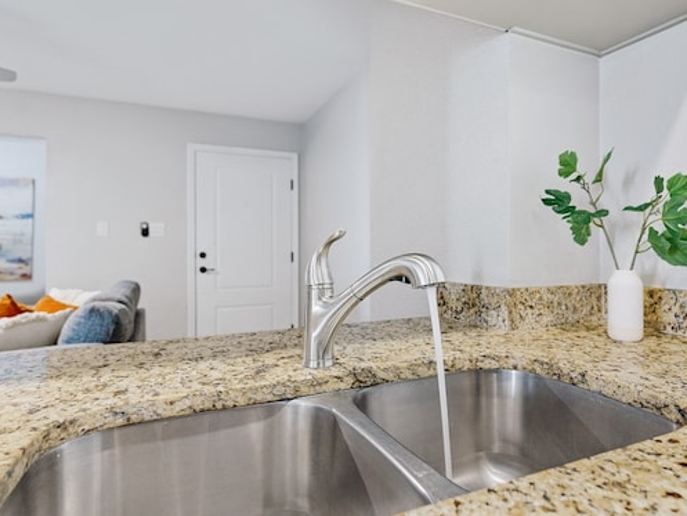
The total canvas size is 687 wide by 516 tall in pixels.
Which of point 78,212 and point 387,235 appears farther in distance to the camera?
point 78,212

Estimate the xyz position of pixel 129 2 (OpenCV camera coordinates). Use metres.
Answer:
(-1.02, -1.24, 2.24)

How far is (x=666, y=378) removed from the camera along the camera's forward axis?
26.7 inches

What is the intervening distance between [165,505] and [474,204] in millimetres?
973

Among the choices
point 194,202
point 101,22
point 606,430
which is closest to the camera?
point 606,430

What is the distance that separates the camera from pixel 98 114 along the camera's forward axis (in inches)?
146

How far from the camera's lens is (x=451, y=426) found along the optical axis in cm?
85

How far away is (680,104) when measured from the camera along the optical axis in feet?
3.28

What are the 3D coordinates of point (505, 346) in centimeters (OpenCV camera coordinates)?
(35, 19, 93)

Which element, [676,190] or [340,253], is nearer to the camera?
[676,190]

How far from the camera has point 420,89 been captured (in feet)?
5.64

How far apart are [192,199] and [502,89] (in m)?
3.31

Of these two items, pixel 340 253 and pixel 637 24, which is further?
pixel 340 253

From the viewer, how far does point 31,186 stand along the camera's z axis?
424cm

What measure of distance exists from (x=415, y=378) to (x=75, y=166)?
3.72 m

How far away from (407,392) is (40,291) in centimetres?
426

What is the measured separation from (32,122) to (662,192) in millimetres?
4126

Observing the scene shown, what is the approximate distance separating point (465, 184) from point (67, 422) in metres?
1.05

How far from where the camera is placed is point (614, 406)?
0.69m

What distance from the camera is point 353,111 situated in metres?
3.04

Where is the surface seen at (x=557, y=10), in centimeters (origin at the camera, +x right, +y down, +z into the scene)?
(49, -57, 97)

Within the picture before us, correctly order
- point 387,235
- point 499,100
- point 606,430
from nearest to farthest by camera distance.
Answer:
point 606,430 → point 499,100 → point 387,235

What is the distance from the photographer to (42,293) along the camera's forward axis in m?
4.05
